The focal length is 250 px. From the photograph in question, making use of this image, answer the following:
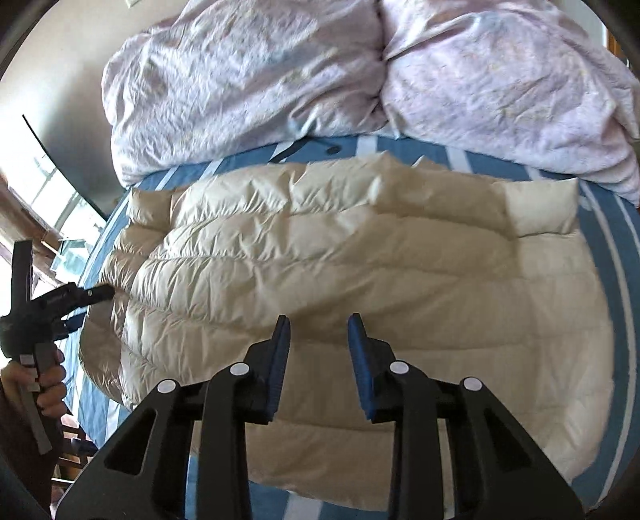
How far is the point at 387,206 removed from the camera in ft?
0.546

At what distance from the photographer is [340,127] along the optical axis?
29.2cm

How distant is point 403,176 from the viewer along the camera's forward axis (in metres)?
0.170

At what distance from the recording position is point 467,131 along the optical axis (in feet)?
0.783

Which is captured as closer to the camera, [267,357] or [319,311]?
[267,357]

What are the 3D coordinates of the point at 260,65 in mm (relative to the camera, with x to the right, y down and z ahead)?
(-78, -259, 246)

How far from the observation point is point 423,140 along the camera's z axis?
0.273 metres

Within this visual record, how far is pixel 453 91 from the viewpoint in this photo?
0.713 feet

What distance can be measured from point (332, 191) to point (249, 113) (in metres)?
0.219

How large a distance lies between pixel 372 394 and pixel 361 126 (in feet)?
1.022

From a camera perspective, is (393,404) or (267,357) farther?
(267,357)

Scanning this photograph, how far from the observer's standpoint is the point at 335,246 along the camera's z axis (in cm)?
15.7

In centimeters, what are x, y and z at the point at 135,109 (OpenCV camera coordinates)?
(-34.5, -28.2, 30.2)

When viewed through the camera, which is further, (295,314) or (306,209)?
(306,209)

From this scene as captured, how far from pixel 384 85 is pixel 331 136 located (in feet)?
0.357

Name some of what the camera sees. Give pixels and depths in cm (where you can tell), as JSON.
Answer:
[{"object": "crumpled pale pink duvet", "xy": [359, 79], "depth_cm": 25.6}, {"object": "cream puffer jacket", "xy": [320, 264]}]

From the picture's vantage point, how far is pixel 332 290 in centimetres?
14.4

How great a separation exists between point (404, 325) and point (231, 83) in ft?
1.192
